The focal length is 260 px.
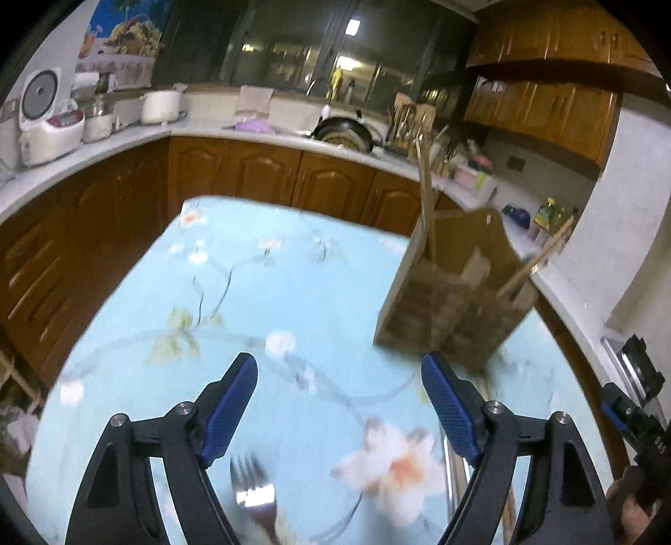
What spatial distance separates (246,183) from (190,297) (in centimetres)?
103.9

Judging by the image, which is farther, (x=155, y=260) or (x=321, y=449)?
(x=155, y=260)

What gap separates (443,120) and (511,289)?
1.841 metres

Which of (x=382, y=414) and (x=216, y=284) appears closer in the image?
(x=382, y=414)

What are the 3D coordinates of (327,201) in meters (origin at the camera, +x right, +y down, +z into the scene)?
(-0.057, -0.412, 1.205)

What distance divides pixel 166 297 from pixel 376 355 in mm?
245

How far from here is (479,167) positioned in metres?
1.354

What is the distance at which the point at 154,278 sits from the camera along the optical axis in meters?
0.259

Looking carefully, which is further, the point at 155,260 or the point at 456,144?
the point at 456,144

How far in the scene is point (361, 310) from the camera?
32.2 centimetres

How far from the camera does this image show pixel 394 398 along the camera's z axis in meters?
0.233

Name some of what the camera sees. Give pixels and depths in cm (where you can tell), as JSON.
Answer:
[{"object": "wok", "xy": [344, 132], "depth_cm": 108.1}, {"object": "rice cooker", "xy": [46, 122]}, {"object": "utensil rack", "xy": [409, 122], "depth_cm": 124.8}, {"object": "metal fork", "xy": [256, 499], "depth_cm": 12.8}, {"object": "white counter", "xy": [260, 136], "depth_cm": 98.4}, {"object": "blue floral table", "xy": [273, 302], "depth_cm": 29.1}]

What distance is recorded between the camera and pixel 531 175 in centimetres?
112.4

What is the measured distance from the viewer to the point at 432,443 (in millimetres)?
200

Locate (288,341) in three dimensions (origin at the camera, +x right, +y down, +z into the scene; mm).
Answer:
(-52, 54, 255)

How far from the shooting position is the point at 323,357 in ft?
0.824

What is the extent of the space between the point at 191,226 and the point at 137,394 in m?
0.294

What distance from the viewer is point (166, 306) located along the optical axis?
0.235 metres
